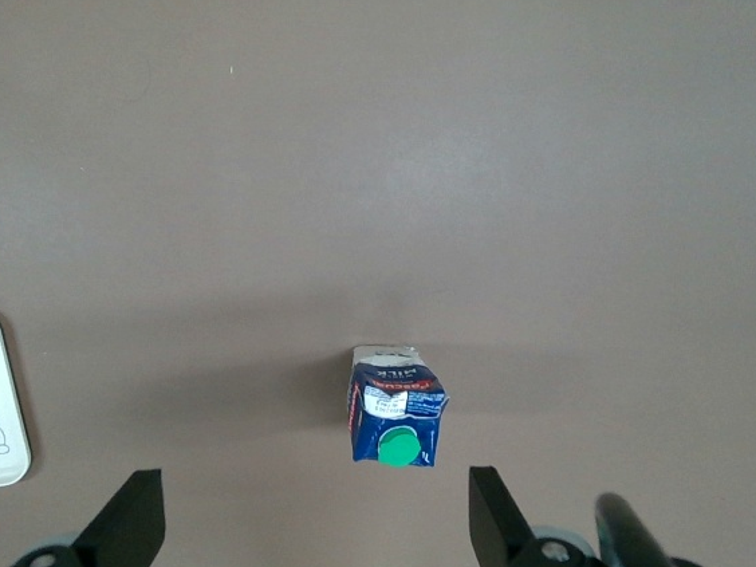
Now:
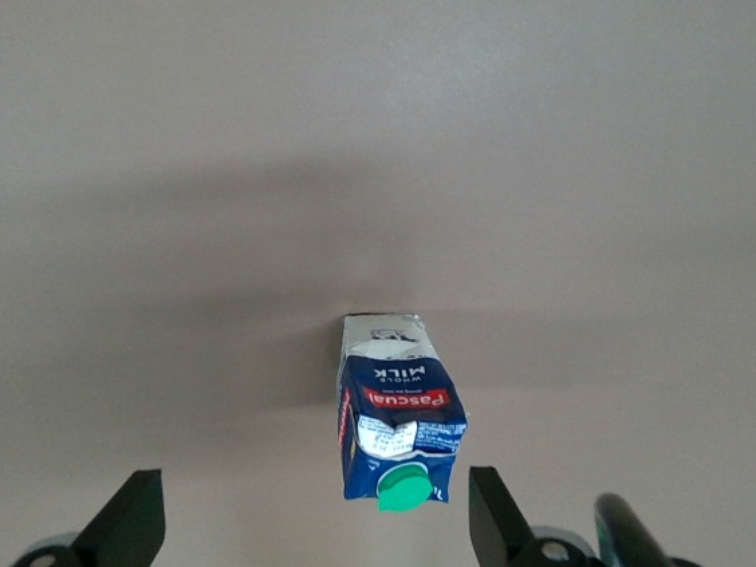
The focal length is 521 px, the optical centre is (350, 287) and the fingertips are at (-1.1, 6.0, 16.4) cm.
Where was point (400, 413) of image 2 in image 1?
[396, 390]
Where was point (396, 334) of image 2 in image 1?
[394, 352]
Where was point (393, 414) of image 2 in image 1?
[390, 391]
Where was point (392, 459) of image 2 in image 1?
[389, 418]
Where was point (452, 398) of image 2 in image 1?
[435, 384]
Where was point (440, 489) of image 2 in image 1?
[427, 453]
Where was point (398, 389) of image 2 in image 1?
[395, 380]
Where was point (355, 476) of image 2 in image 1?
[362, 437]
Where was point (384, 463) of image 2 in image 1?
[383, 422]
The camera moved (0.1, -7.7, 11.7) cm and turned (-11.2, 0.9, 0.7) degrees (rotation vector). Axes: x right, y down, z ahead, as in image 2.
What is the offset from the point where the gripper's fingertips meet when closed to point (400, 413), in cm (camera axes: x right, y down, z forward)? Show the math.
In image 1: (396, 390)
Lens distortion: small
Without the rotation = (396, 390) rotated by (11.2, -0.9, -0.7) degrees = (388, 286)
Parallax in y = 286 - 413 = -127 px
Pixels from centre = 286 - 287 = -1 px
Depth = (focal length * move down - pixels from centre * move ahead) / parallax = (521 * (-7.7) - (-1) * 11.7) / (-127) = (-4011.7 - (-11.7)) / (-127) = -4000 / (-127) = 31.5 cm
Right of the camera = (x - centre x) * depth / focal length = (400 - 350) * 31.5 / 521 = 3.0 cm
Down from the camera = (y - centre y) * depth / focal length = (413 - 287) * 31.5 / 521 = 7.6 cm
From the fingertips = (right, down, depth) - fingertips = (3.0, 7.6, 31.5) - (-1.1, 6.0, 16.4) = (4.1, 1.6, 15.1) cm
Between the fingers? no
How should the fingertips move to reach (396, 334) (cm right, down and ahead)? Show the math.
In image 1: (394, 352)
Lens distortion: small
Without the rotation = (394, 352) rotated by (11.2, -0.9, -0.7) degrees = (386, 249)
Parallax in y = 249 - 334 = -85 px
Pixels from centre = 249 - 287 = -38 px
Depth = (focal length * move down - pixels from centre * move ahead) / parallax = (521 * (-7.7) - (-38) * 11.7) / (-85) = (-4011.7 - (-444.6)) / (-85) = -3567.1 / (-85) = 42.0 cm
Right of the camera = (x - centre x) * depth / focal length = (396 - 350) * 42.0 / 521 = 3.7 cm
Down from the camera = (y - centre y) * depth / focal length = (334 - 287) * 42.0 / 521 = 3.8 cm
From the fingertips = (right, down, depth) - fingertips = (3.7, 3.8, 42.0) - (-1.1, 6.0, 16.4) = (4.8, -2.2, 25.6) cm
Between the fingers? no
